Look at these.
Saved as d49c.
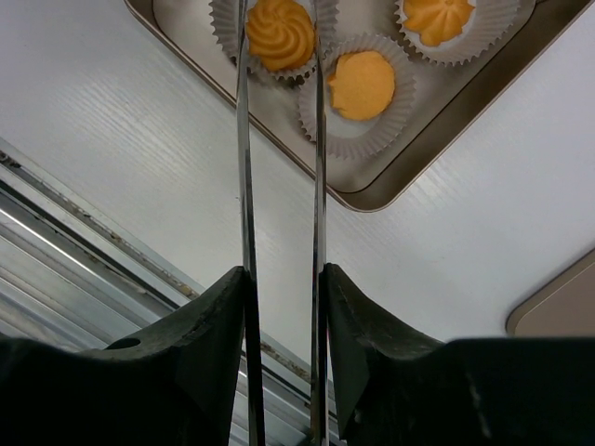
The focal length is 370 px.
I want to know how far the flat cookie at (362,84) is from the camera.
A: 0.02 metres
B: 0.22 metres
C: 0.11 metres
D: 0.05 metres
B
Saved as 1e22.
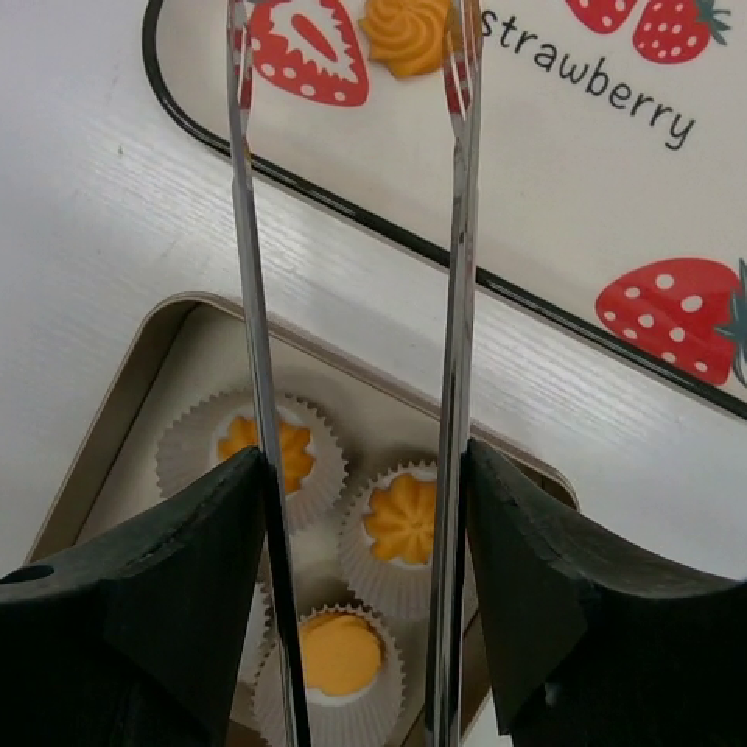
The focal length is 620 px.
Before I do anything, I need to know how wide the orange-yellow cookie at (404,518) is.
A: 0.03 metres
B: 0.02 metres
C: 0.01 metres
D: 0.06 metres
A
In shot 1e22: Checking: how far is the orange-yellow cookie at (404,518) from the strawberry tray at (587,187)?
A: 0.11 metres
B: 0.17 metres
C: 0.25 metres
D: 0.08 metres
B
